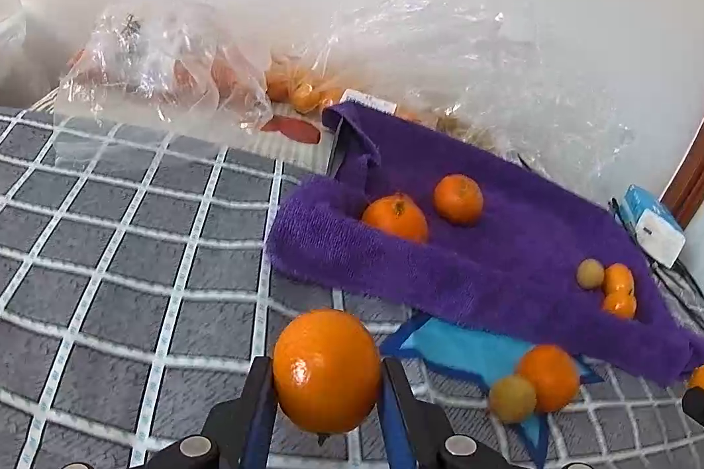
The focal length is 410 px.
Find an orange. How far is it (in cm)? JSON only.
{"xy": [326, 360], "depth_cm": 10.2}
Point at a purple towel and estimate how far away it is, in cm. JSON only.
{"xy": [529, 288], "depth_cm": 21.9}
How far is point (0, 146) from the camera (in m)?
0.212
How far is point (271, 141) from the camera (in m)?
0.339
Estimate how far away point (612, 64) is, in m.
0.439
